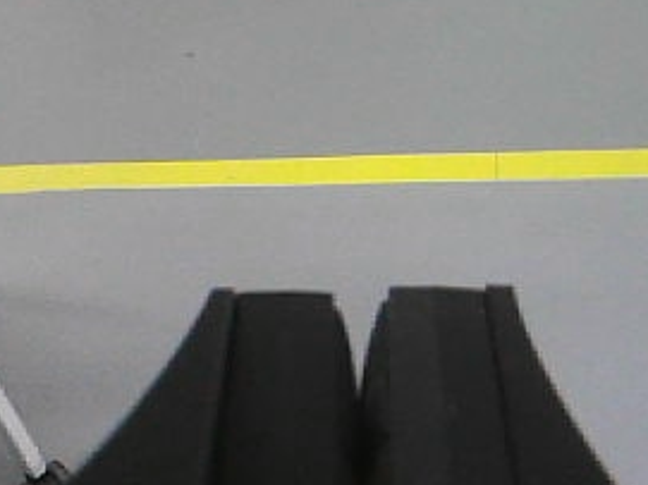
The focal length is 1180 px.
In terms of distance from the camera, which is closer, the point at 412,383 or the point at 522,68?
the point at 412,383

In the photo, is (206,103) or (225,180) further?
(206,103)

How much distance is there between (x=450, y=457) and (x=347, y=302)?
4.076 ft

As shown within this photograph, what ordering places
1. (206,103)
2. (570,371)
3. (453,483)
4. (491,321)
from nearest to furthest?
(453,483)
(491,321)
(570,371)
(206,103)

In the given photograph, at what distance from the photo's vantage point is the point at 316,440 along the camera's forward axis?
108 millimetres

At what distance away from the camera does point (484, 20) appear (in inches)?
67.31

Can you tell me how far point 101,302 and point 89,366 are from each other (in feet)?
0.314

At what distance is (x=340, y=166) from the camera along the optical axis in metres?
1.517

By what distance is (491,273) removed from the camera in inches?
52.76

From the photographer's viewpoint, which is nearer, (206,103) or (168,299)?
(168,299)

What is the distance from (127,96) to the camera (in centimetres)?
170.1

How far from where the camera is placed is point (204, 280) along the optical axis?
140.2 cm

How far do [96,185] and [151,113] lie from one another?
0.155 m

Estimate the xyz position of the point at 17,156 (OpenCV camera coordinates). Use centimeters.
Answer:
(-41.8, -11.8, 163.6)

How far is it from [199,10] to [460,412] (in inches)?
70.32

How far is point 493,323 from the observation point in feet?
0.393

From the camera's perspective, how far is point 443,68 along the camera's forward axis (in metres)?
1.639

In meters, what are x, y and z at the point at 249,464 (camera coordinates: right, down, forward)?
(-0.006, 0.019, 0.105)

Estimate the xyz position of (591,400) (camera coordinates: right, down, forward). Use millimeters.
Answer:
(265, 154, 1199)

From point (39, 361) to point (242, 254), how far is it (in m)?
0.256

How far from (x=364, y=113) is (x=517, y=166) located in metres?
0.238

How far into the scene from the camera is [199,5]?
1.852 metres

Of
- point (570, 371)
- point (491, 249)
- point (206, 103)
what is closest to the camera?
point (570, 371)
